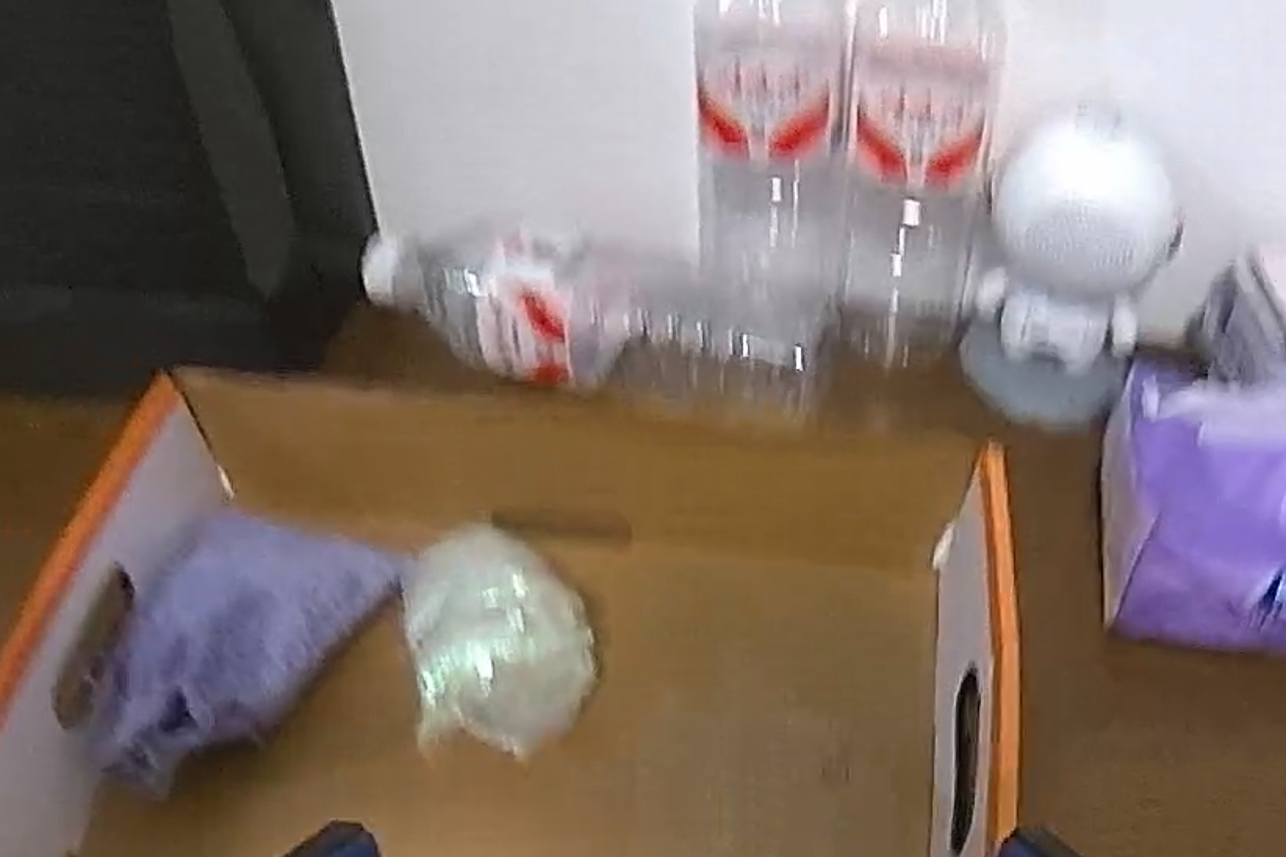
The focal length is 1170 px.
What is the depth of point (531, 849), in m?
0.385
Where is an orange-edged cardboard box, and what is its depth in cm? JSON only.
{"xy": [977, 568], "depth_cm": 39.7}
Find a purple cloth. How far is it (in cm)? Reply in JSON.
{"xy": [235, 631], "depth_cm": 39.2}
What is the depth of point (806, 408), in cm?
48.1
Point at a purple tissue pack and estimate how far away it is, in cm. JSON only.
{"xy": [1268, 535], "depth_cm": 39.6}
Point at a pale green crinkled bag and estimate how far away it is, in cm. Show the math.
Position in the image: (495, 638)
Edges: (483, 524), (517, 759)
Span in pixels = sqrt((517 - 483)**2 + (759 - 524)**2) = 237 px
True span ~ 8.1 cm
Distance from the camera = focal length * true span / span in pixels = 1170 * 8.1 / 237 = 40.0 cm
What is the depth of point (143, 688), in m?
0.375
